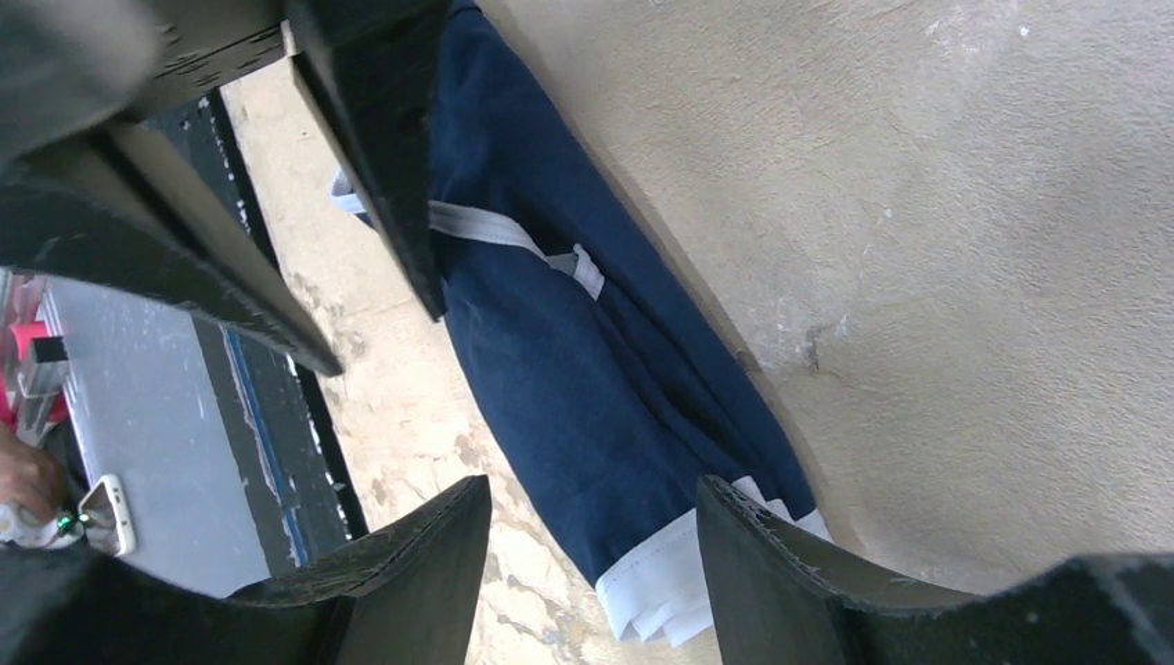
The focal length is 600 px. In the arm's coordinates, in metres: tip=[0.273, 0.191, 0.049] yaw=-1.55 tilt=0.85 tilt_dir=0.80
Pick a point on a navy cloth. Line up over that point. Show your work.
Navy cloth: pixel (625, 412)
Going straight down, the gripper lands at: (646, 458)
Offset right in the picture ≈ -0.007 m
Offset up in the picture ≈ 0.012 m
Picture right, in the arm's axes = (cos(yaw), sin(yaw)) = (cos(-1.55), sin(-1.55)) = (0.021, -1.000)
Picture up, in the arm's axes = (-sin(yaw), cos(yaw)) = (1.000, 0.021)
Move = offset right × picture right + offset up × picture up = -0.007 × (0.021, -1.000) + 0.012 × (1.000, 0.021) = (0.012, 0.007) m
Target = tip + move = (0.273, 0.191) + (0.012, 0.007) = (0.285, 0.198) m
Distance to move = √(0.012² + 0.007²) = 0.014 m
Lined up before moving (within 0.02 m)? 0.014 < 0.02, so yes
